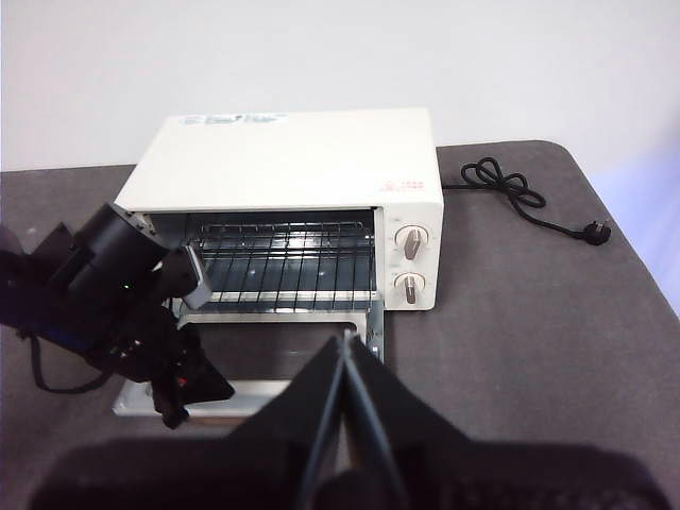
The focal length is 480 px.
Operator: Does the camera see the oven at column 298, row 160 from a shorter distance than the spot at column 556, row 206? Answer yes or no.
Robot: Yes.
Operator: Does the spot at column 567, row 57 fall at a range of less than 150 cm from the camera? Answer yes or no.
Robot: Yes.
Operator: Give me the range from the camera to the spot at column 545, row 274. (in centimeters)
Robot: Approx. 68.4 cm.
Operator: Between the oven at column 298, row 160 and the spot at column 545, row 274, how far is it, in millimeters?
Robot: Approx. 387 mm.
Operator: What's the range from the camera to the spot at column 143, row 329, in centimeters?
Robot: Approx. 40.4 cm.
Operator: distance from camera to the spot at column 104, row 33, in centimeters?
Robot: Approx. 78.6 cm.
